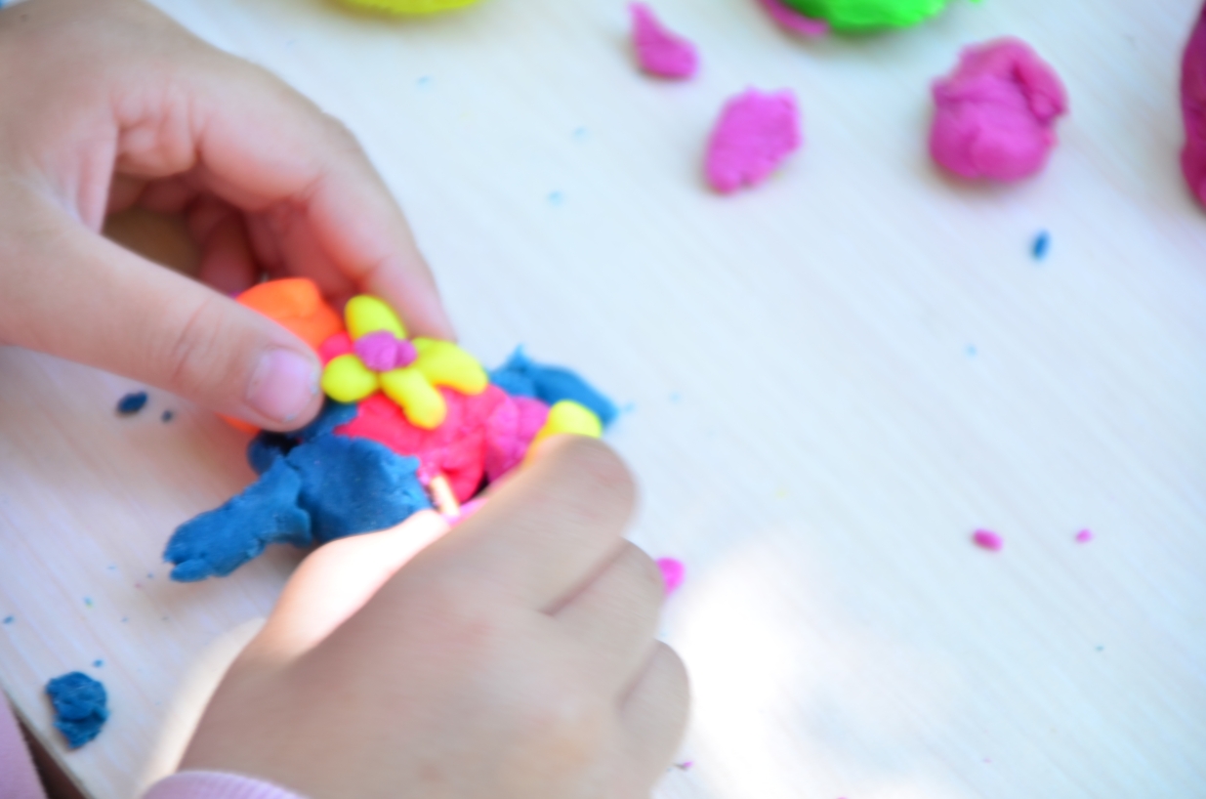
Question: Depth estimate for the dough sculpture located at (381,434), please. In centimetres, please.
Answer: approx. 22.4 cm

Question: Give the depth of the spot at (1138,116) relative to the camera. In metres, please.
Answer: approx. 0.275 m

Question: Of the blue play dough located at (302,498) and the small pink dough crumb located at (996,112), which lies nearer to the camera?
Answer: the blue play dough

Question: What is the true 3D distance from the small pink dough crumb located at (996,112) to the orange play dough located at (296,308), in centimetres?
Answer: approx. 13.4 cm

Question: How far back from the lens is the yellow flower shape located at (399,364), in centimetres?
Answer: approx. 22.3 cm

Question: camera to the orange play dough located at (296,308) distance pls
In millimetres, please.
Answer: approx. 228 mm

